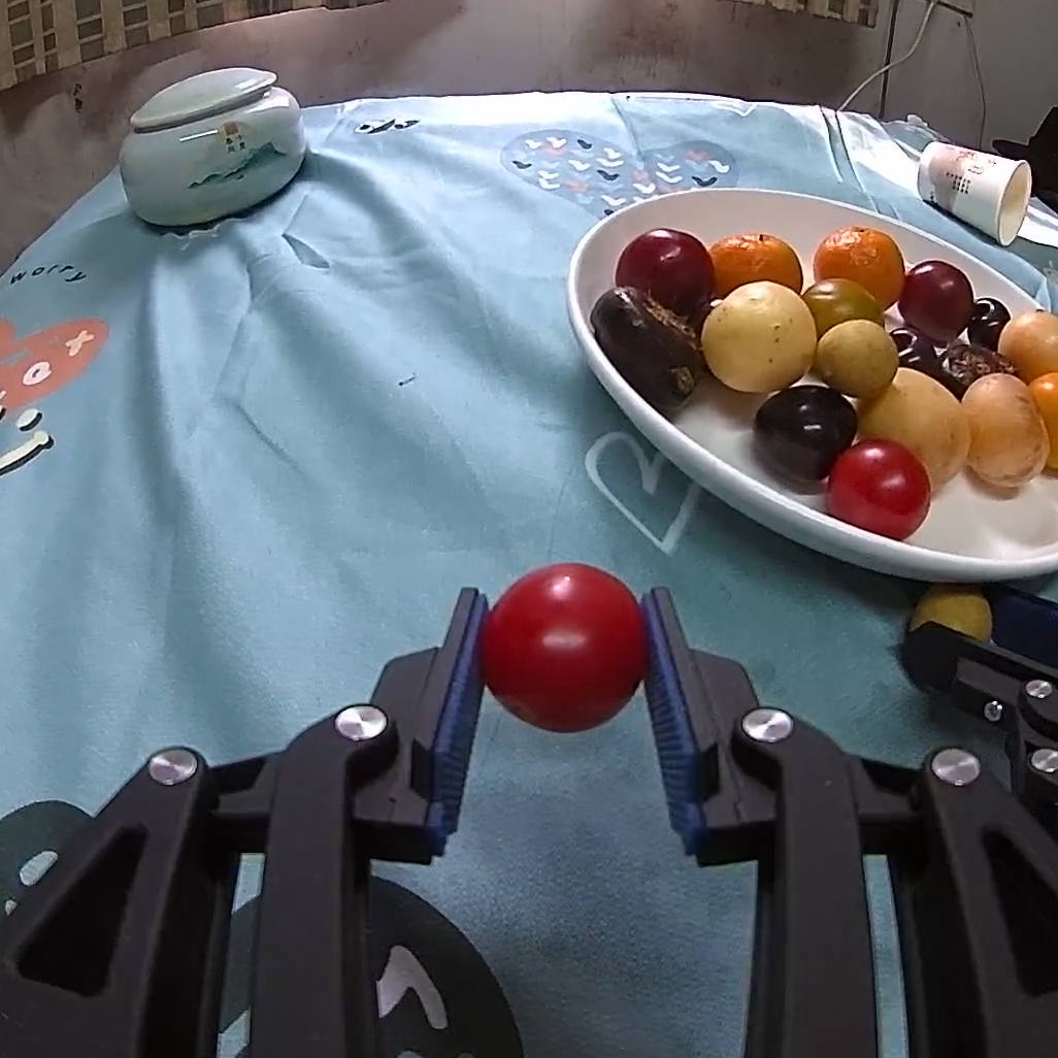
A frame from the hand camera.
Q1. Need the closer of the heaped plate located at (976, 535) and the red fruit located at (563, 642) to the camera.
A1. red fruit

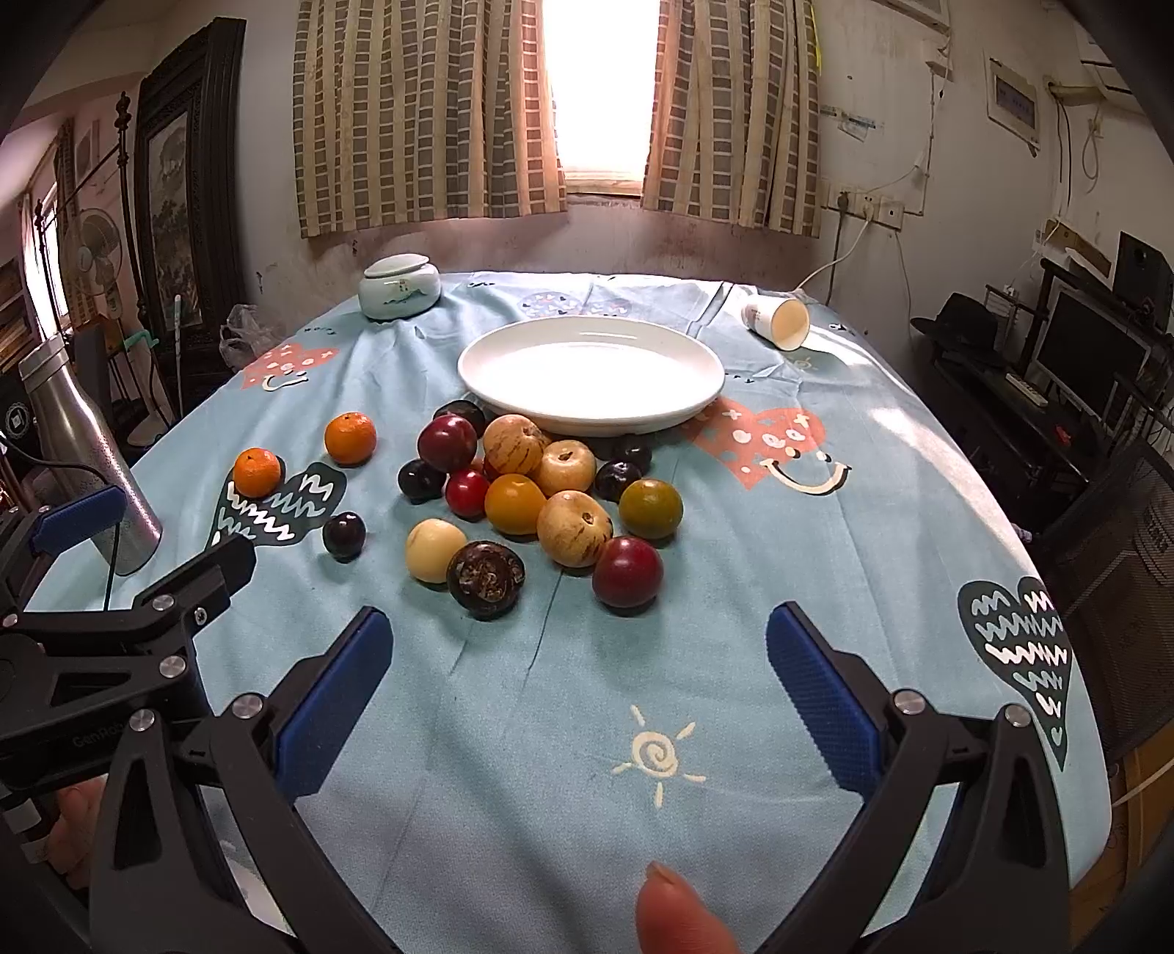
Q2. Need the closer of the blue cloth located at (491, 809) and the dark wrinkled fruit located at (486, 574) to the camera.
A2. blue cloth

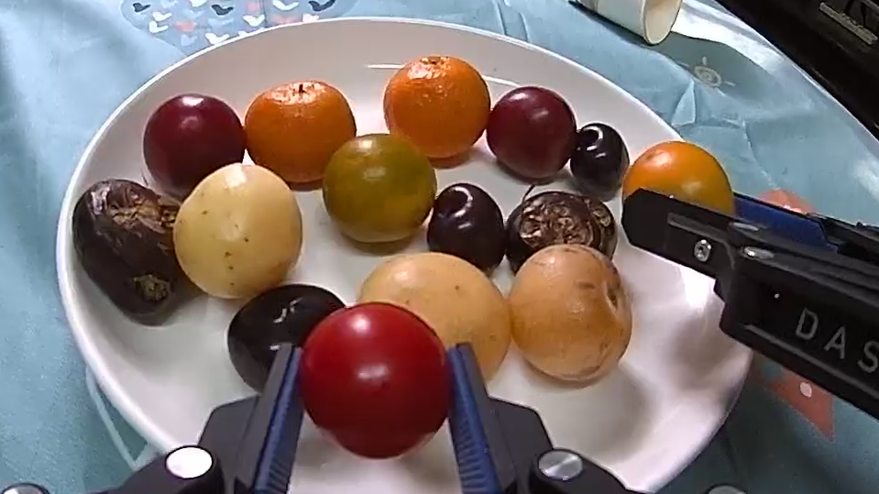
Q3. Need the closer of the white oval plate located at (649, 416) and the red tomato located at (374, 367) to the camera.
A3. red tomato

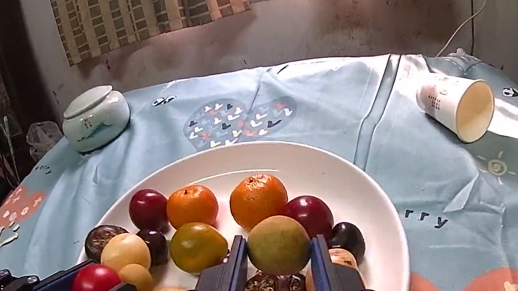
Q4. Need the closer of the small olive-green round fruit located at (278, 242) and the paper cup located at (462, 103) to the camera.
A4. small olive-green round fruit

